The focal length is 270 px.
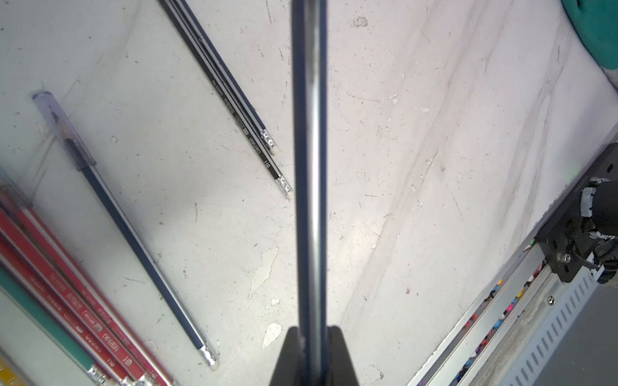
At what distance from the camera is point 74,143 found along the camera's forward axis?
17.2 cm

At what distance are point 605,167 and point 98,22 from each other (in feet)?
1.842

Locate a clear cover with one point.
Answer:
(63, 129)

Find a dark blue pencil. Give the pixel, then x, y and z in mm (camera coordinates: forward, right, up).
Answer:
(310, 159), at (66, 0, 8)

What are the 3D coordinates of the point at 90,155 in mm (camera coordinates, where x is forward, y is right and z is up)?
(178, -139, 22)

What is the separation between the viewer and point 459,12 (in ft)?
0.923

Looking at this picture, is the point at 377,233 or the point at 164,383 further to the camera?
the point at 377,233

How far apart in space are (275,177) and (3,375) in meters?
0.191

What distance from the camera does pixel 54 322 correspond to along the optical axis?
173 mm

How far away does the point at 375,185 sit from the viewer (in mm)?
247

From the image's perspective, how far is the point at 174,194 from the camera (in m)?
0.195

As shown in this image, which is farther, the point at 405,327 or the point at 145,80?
the point at 405,327

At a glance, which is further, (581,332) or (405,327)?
(581,332)

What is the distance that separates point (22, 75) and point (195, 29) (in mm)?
105

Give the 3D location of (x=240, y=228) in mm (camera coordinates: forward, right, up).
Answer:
(209, -51, -25)

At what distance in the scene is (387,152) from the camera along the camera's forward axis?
0.251 metres

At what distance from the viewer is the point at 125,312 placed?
186 millimetres

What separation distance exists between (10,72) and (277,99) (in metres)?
0.161

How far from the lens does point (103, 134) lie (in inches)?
7.17
